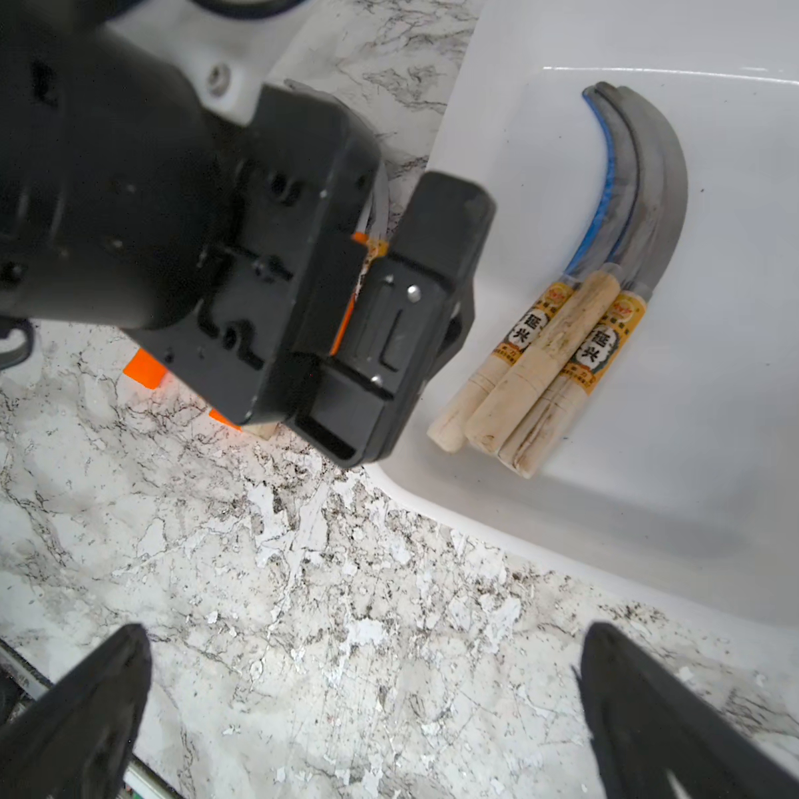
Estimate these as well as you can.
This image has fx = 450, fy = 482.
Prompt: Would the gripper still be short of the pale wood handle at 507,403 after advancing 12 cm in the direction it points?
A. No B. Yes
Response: B. Yes

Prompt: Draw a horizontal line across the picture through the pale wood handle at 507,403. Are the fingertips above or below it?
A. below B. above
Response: A. below

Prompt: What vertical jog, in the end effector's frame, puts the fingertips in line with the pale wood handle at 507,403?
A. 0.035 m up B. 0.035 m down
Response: B. 0.035 m down

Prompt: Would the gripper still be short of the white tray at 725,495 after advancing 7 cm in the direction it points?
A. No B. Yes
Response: B. Yes

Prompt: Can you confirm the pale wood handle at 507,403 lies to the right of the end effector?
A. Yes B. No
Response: A. Yes

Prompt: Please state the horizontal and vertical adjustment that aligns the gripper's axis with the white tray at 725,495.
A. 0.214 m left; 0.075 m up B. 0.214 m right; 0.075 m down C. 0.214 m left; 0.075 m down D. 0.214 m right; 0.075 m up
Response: B. 0.214 m right; 0.075 m down

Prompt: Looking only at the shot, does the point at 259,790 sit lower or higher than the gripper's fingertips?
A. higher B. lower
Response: B. lower

